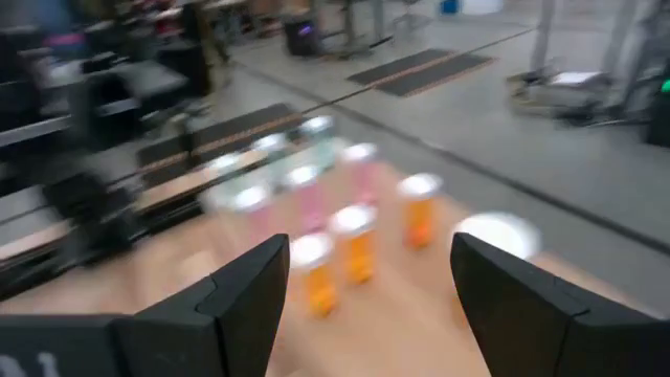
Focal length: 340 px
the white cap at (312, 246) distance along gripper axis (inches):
4
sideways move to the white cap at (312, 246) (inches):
1 to the left
